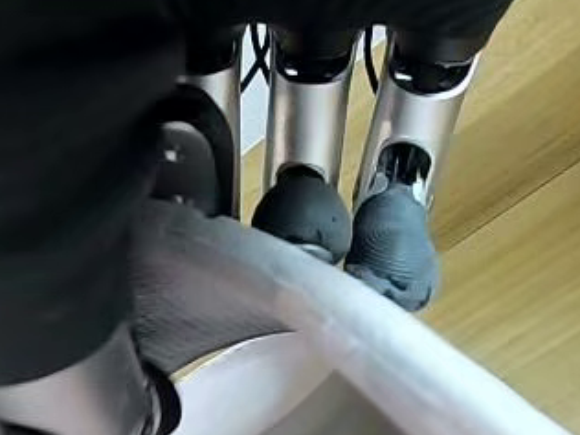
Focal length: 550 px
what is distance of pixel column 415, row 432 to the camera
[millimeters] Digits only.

73

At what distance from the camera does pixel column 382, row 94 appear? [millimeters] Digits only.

110

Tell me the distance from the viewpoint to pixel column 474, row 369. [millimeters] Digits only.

75

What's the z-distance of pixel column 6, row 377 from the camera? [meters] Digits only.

0.067

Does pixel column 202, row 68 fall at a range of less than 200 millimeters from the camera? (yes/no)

Yes

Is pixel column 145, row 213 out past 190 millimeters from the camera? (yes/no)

No

